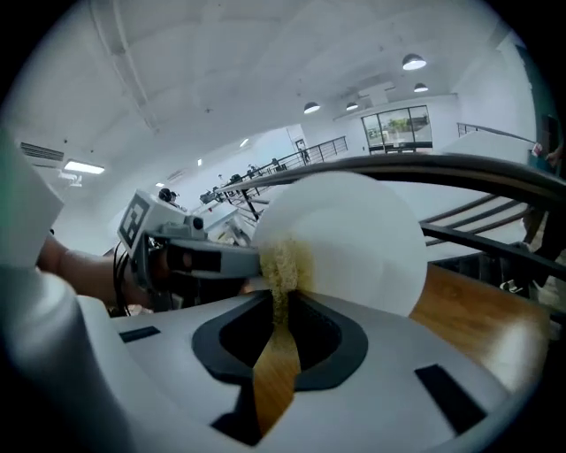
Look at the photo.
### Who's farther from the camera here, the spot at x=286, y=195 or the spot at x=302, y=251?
spot at x=286, y=195

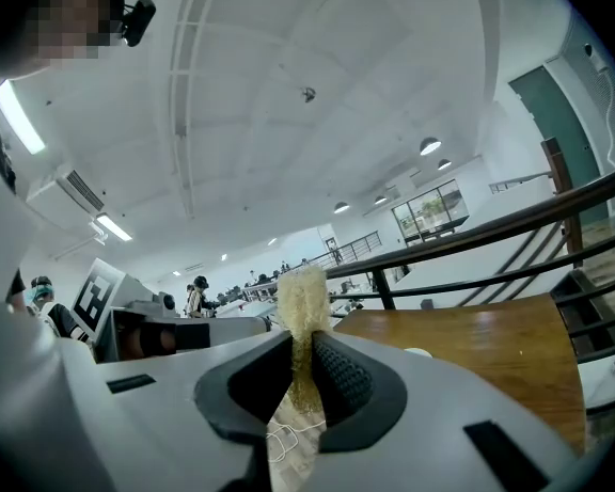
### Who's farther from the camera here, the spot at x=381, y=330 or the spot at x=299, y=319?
spot at x=381, y=330

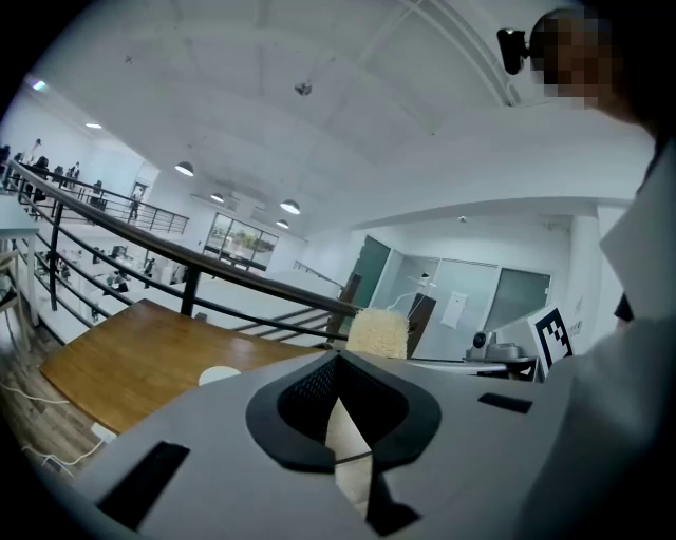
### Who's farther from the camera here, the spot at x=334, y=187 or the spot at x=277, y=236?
spot at x=277, y=236

